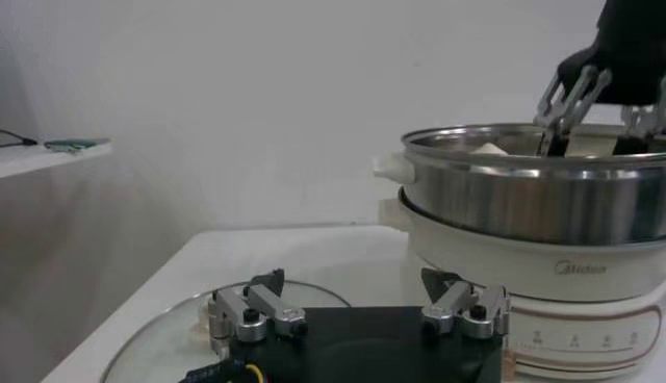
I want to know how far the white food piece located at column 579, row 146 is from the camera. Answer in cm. About 45.3 centimeters
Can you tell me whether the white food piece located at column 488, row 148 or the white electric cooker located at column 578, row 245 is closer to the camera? The white electric cooker
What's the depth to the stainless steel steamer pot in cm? About 29.5 centimeters
